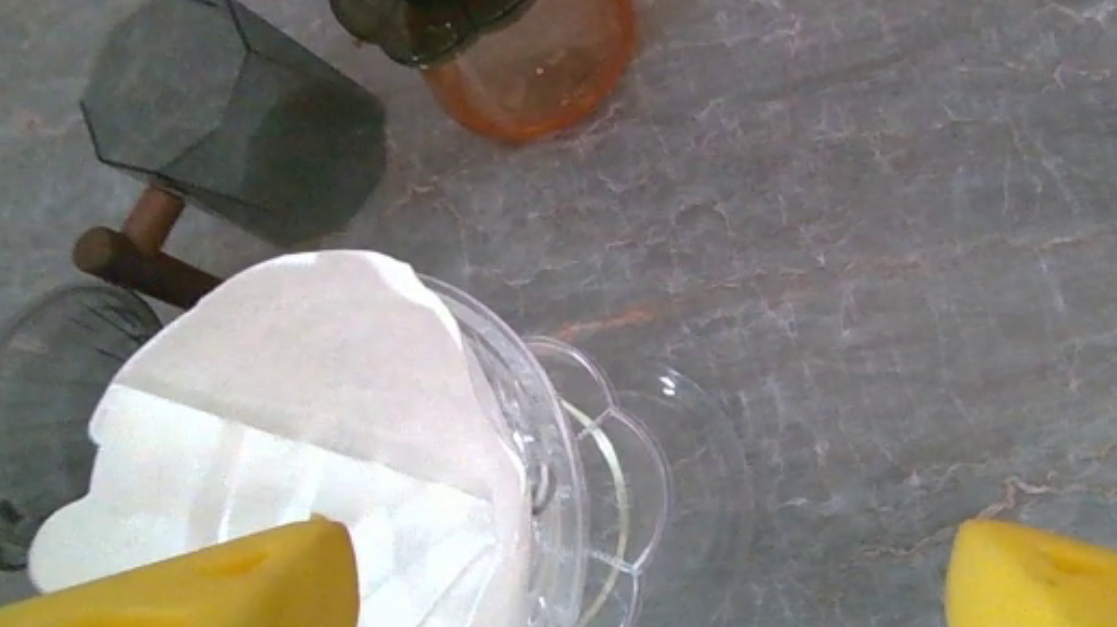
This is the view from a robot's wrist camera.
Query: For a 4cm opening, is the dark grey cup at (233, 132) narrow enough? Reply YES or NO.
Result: NO
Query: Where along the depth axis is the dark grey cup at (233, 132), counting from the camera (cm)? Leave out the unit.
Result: 33.2
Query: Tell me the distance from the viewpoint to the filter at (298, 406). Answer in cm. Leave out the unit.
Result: 18.0
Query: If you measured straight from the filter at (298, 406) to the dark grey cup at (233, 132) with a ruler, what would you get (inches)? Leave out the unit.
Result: 7.6
